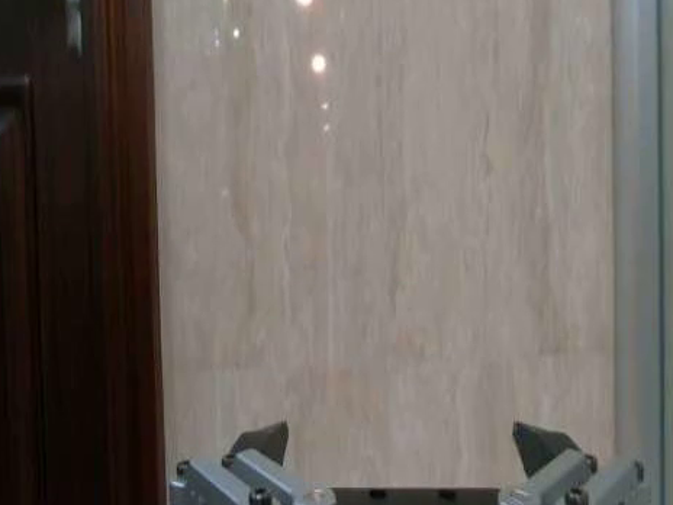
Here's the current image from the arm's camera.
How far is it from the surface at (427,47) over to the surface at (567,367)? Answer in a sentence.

I'd say 12.7in.

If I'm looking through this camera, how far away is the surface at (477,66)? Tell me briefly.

Around 20.8in.

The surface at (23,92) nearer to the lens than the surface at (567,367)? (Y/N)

N

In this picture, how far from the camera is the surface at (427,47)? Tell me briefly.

Maybe 20.8in.

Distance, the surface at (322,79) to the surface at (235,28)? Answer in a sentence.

My estimate is 4.0in.

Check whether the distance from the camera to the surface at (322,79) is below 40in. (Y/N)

Y

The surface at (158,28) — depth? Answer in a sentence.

The depth is 20.9in.

